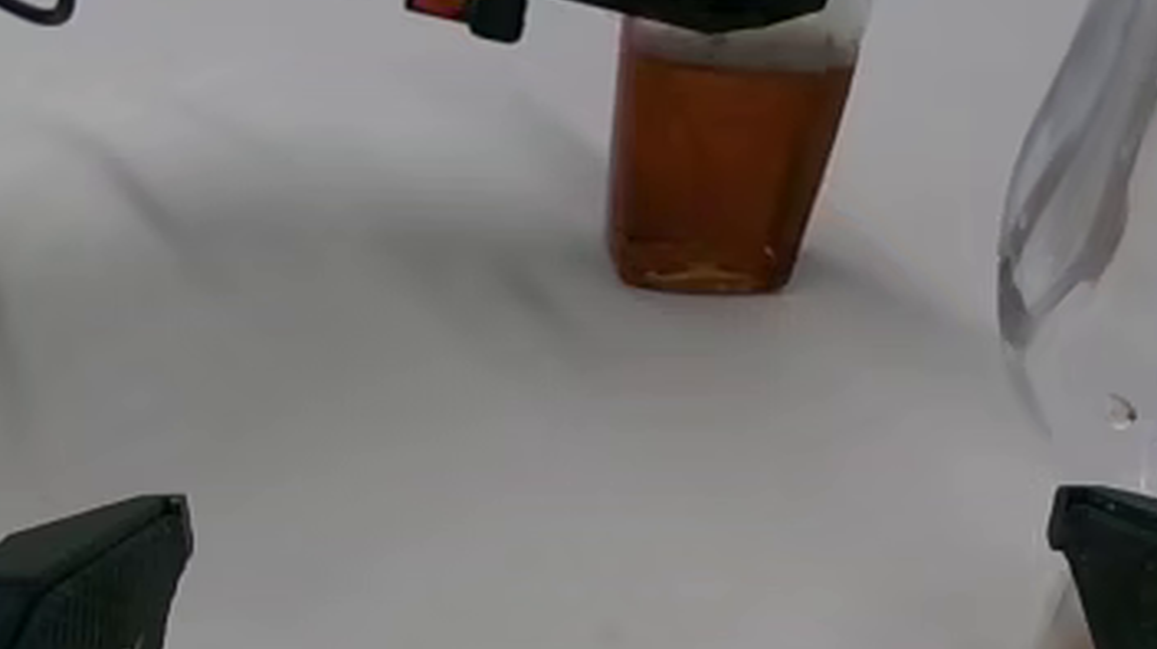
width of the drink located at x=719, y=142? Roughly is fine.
6 centimetres

